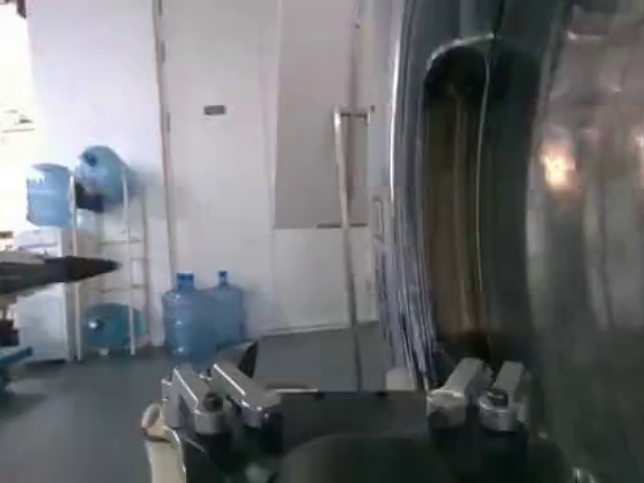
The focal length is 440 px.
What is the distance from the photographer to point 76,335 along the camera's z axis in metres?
3.05

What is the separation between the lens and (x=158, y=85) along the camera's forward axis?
12.057 feet

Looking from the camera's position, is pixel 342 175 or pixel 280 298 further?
pixel 280 298

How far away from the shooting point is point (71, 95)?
3.58 meters

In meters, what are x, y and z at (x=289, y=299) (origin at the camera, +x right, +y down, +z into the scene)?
(-0.290, 0.515, 3.833)

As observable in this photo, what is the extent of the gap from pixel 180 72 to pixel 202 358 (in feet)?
7.82

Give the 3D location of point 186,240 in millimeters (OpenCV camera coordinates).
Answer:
(-1147, -4, 3688)

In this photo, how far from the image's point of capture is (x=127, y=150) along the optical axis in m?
3.63

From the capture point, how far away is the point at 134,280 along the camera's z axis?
3526 millimetres

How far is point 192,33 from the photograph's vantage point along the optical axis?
12.196 feet

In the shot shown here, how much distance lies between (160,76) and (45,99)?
0.94 meters

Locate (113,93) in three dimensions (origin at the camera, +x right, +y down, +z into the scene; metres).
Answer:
(-1.740, -1.227, 3.624)

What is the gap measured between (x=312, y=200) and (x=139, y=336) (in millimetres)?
2503

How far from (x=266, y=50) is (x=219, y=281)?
204.6 centimetres

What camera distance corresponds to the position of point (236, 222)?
3.78 metres

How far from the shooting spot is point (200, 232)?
371.3cm

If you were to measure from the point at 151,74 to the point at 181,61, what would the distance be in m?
0.28

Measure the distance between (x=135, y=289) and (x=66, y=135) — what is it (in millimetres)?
1387

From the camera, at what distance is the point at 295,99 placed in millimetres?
1386

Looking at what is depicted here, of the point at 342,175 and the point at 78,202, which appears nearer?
the point at 342,175
